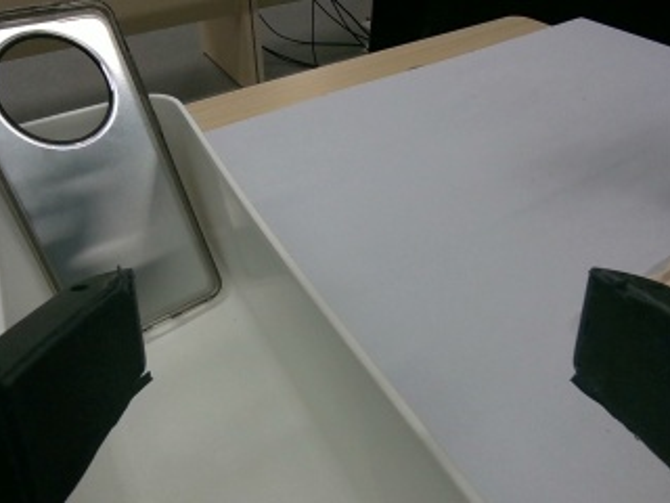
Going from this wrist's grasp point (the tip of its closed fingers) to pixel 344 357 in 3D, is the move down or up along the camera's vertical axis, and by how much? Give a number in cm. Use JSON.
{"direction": "down", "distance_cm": 2.5}

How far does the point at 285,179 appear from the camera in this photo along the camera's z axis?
13.79 inches

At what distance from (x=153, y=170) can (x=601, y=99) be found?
0.425 m

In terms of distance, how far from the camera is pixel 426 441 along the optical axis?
0.113 metres

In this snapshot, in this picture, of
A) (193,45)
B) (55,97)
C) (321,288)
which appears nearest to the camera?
(321,288)

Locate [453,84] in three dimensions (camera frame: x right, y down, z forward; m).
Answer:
(0.120, -0.170, 0.467)

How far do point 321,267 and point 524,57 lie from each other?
1.277 ft

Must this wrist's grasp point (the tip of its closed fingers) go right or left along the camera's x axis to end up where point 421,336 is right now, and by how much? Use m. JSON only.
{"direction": "right", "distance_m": 0.041}

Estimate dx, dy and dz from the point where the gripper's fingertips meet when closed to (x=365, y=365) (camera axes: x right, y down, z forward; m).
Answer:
(0.002, 0.025, 0.015)

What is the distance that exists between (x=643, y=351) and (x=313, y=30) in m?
2.290

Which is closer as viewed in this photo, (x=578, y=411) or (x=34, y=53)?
(x=578, y=411)

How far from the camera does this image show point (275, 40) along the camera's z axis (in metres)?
2.137

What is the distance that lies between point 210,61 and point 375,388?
222.3 centimetres

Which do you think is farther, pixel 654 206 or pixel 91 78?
pixel 91 78

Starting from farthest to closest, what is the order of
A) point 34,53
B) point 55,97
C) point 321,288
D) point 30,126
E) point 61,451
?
point 55,97, point 34,53, point 321,288, point 30,126, point 61,451

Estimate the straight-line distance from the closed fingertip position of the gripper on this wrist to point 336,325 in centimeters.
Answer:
3.0

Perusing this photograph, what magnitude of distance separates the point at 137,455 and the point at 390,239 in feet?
0.628

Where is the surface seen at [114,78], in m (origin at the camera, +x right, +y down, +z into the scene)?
(-0.113, -0.088, 0.228)

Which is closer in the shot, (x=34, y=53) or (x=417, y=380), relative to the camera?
(x=417, y=380)

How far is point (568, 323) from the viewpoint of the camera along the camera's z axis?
0.854 feet

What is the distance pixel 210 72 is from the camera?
2.001m

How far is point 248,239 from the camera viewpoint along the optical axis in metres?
0.195

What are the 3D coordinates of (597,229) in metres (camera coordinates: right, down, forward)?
(0.181, -0.015, 0.318)

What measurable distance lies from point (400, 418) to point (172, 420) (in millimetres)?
137

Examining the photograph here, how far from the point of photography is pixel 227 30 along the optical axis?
69.77 inches

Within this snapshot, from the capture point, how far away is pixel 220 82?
1.927 m

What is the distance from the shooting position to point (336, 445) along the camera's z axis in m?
0.198
